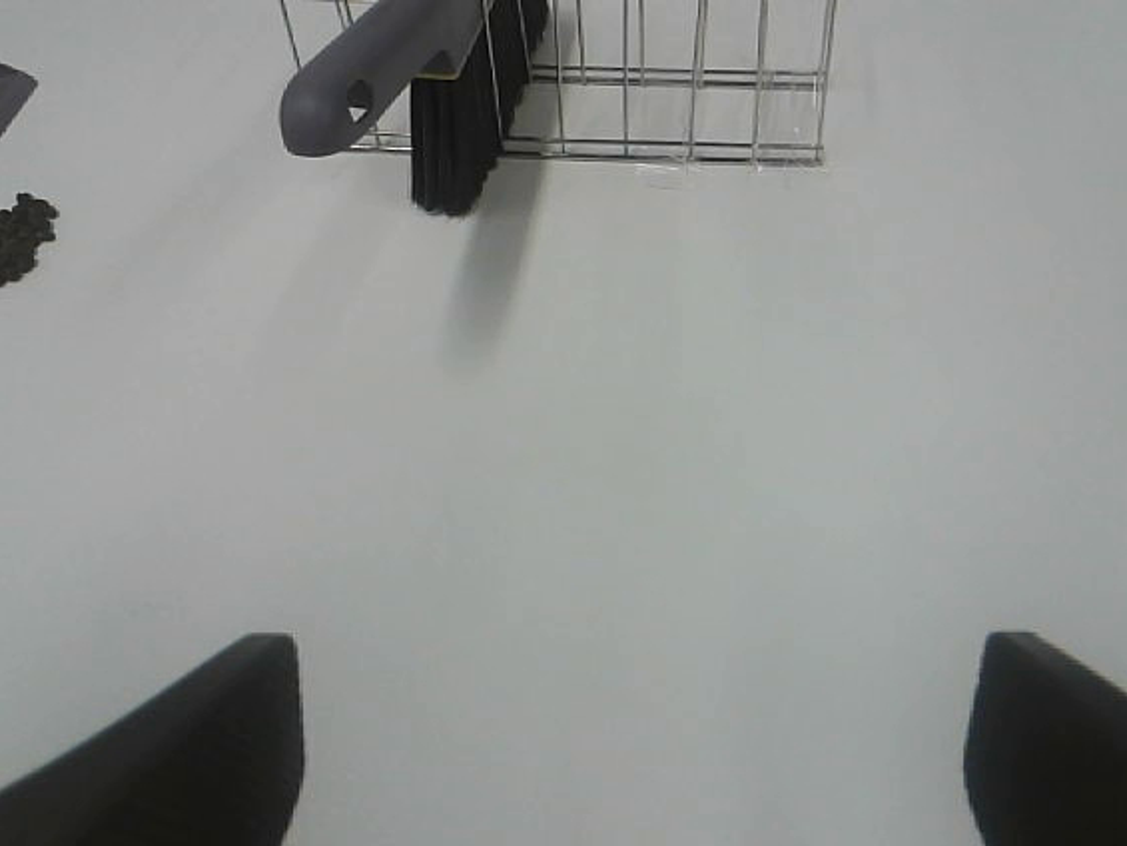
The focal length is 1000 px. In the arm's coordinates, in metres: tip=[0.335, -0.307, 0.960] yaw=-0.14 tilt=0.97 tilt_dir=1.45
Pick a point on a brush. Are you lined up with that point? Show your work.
Brush: at (375, 72)
Spot straight below the gripper: below the image
Error right in the image: about -0.099 m
Error up in the image: about 0.308 m
Image right, in the arm's axes = (cos(yaw), sin(yaw)) = (cos(-0.14), sin(-0.14)) = (0.990, -0.140)
Image up, in the arm's axes = (-sin(yaw), cos(yaw)) = (0.140, 0.990)
Move = error right * image right + error up * image up = -0.099 * (0.990, -0.140) + 0.308 * (0.140, 0.990) = (-0.055, 0.319) m
New position = tip + move = (0.335, -0.307) + (-0.055, 0.319) = (0.280, 0.012) m
Length of the move = sqrt((-0.055)^2 + 0.319^2) = 0.324 m
Lined up (within 0.02 m)? 0.324 >= 0.02, so no
